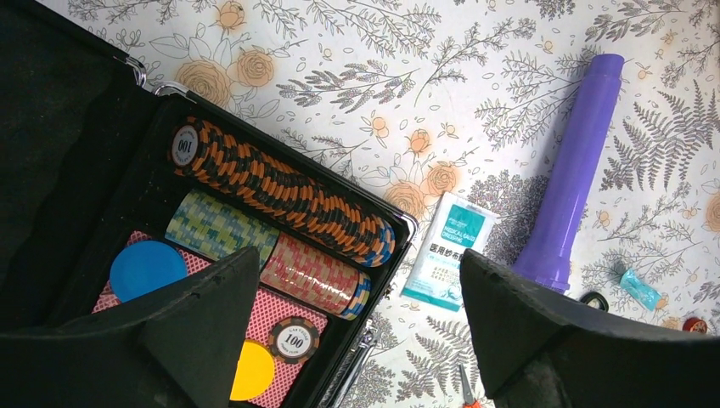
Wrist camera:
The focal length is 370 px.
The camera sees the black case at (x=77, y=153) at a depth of 0.22 m.
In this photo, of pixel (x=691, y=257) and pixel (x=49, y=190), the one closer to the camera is pixel (x=49, y=190).
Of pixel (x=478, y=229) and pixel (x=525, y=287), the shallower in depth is pixel (x=525, y=287).
